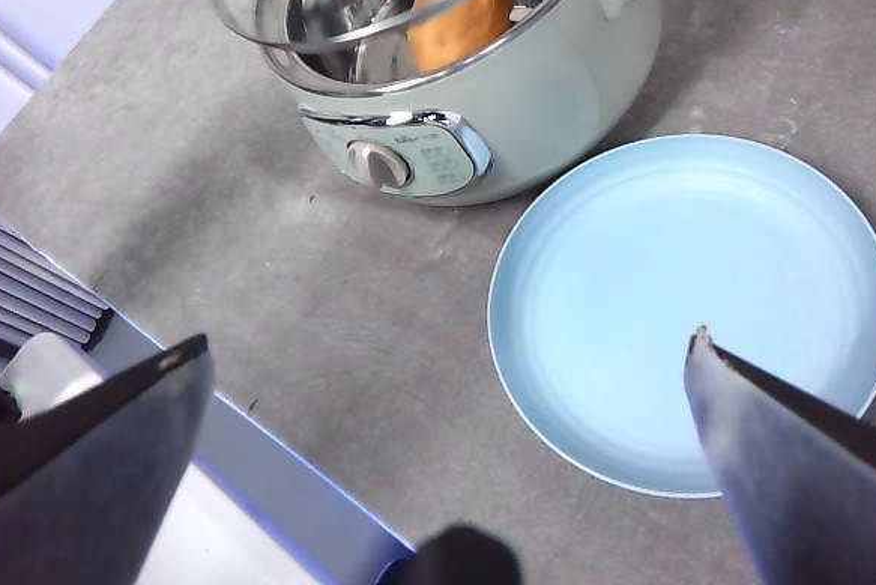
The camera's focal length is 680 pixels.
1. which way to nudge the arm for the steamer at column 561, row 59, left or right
right
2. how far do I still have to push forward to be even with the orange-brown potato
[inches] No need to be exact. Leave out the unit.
12
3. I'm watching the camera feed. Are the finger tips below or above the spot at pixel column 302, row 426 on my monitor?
above
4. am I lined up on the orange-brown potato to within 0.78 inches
nope
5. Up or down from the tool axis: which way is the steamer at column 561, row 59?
up
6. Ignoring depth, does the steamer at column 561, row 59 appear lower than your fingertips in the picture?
nope
